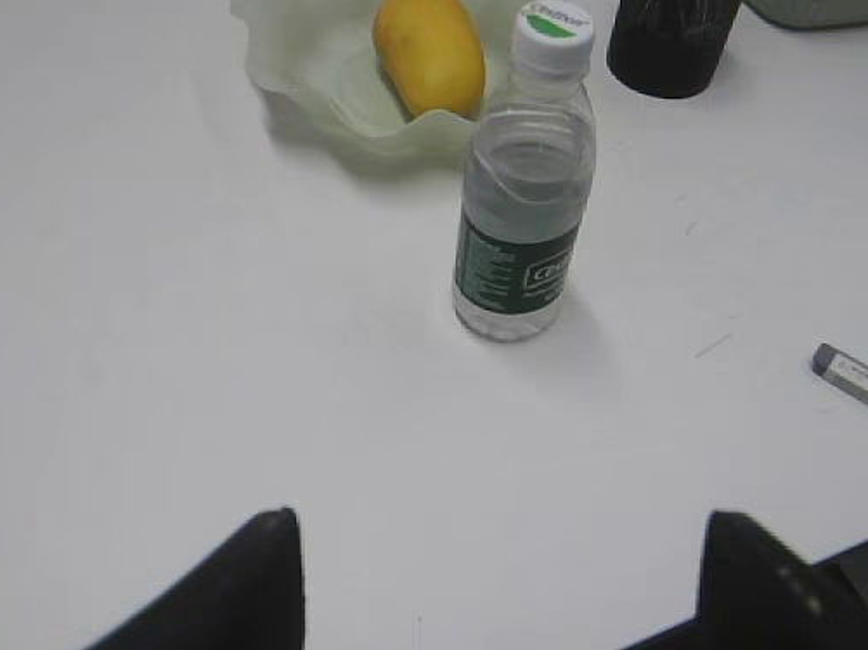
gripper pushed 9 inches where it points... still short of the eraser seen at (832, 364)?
yes
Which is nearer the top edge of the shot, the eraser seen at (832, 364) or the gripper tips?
the eraser seen at (832, 364)
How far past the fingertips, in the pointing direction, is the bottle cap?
9.5 inches
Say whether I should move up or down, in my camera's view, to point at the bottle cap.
up
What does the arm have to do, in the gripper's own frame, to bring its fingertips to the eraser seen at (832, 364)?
right 7.0 inches, down 3.7 inches, forward 12.3 inches
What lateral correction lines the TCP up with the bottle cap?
right 0.9 inches
